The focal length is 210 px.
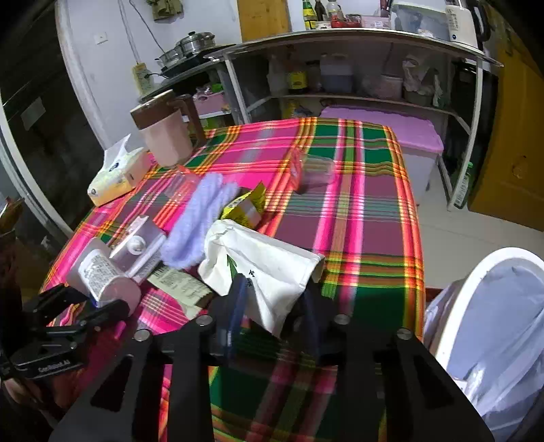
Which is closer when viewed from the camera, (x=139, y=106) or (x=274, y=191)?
(x=274, y=191)

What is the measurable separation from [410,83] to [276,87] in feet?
2.26

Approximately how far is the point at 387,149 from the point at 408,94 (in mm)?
823

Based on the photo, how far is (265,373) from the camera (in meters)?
0.11

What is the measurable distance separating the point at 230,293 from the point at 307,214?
117mm

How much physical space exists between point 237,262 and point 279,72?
1113mm

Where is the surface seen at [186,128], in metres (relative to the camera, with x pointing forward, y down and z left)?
(0.333, -0.187, 0.156)

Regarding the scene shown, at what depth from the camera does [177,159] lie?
33.7 centimetres

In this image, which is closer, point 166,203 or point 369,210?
point 369,210

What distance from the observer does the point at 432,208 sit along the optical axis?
0.74 metres

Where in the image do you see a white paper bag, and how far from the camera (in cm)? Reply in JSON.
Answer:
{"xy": [269, 269], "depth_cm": 11.8}

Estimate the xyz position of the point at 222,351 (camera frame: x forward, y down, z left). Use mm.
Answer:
(66, 45, 18)

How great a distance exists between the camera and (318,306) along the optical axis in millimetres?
88

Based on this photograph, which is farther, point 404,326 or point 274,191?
point 274,191

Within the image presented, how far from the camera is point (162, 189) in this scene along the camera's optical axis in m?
0.30

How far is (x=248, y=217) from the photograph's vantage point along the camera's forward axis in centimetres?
17.3

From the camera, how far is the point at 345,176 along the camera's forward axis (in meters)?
0.22

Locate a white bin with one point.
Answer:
[476,282]

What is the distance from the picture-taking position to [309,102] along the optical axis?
1.02m
